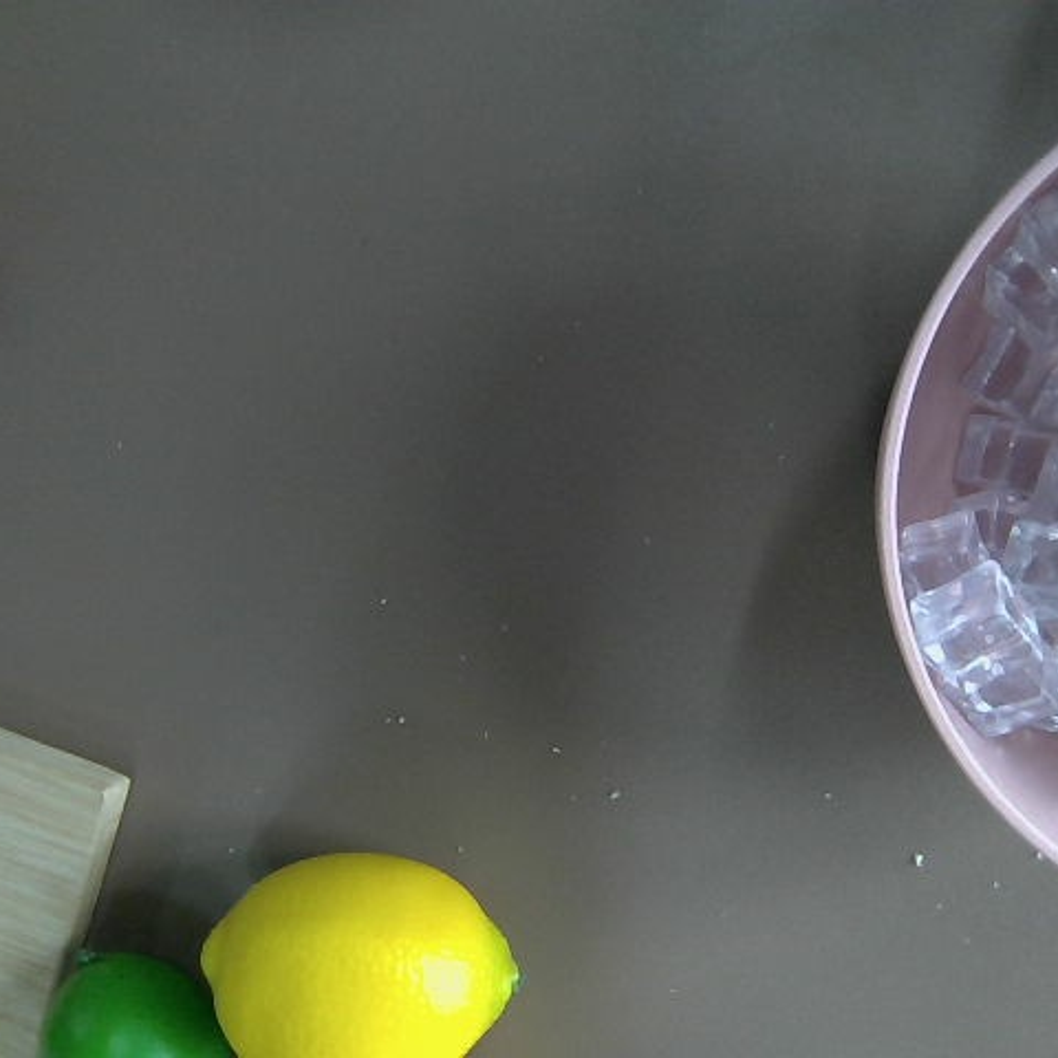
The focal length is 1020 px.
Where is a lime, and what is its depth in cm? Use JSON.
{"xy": [126, 1003], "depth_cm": 31.0}
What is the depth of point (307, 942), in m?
0.285
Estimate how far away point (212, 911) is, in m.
0.348
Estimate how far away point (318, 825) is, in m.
0.343
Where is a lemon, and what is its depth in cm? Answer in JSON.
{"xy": [351, 953], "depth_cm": 28.3}
